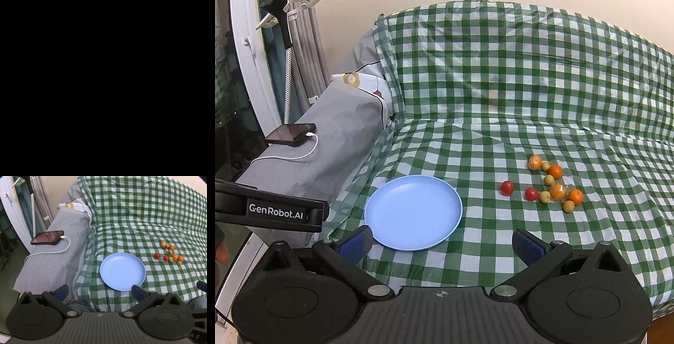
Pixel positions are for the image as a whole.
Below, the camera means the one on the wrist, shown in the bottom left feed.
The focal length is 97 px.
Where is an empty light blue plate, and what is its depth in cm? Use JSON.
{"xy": [122, 271], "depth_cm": 41.9}
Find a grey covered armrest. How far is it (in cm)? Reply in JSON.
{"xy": [54, 258], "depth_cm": 30.3}
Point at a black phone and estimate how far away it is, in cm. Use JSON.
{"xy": [47, 237], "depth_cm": 34.3}
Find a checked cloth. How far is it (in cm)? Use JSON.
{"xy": [142, 214], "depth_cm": 63.1}
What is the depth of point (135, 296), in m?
0.120
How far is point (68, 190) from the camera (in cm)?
52.9
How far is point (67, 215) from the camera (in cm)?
46.4
